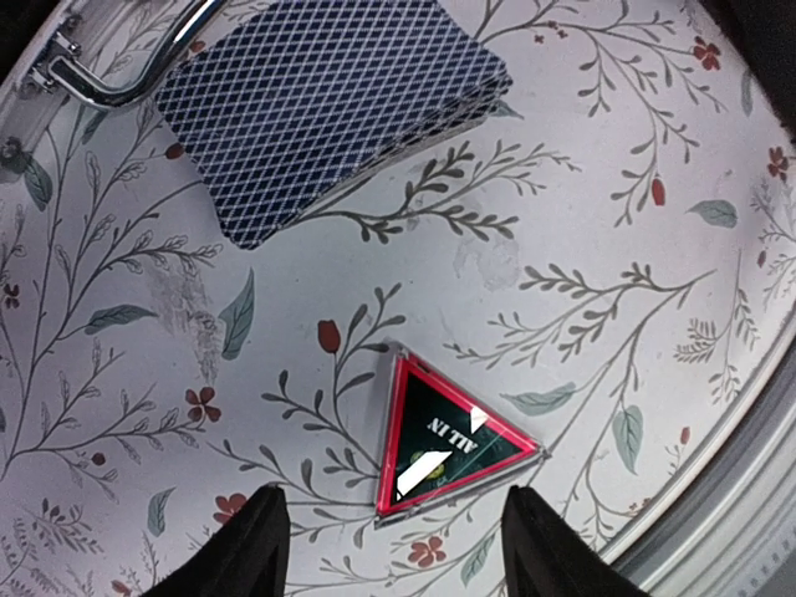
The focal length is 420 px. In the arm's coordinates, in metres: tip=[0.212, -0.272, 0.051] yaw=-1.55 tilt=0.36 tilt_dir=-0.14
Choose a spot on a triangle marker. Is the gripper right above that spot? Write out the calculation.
Triangle marker: pixel (449, 447)
Where the gripper would land: (388, 435)
Error right in the image ≈ 0.021 m
Error up in the image ≈ -0.005 m
Image right, in the arm's axes = (cos(yaw), sin(yaw)) = (cos(-1.55), sin(-1.55)) = (0.021, -1.000)
Image up, in the arm's axes = (-sin(yaw), cos(yaw)) = (1.000, 0.021)
Move = error right · image right + error up · image up = 0.021 · (0.021, -1.000) + (-0.005) · (1.000, 0.021) = (-0.005, -0.021) m
New position = tip + move = (0.212, -0.272) + (-0.005, -0.021) = (0.207, -0.293) m
Distance to move = √((-0.005)² + (-0.021)²) = 0.022 m
Lined up (within 0.02 m)? 0.022 ≥ 0.02, so no
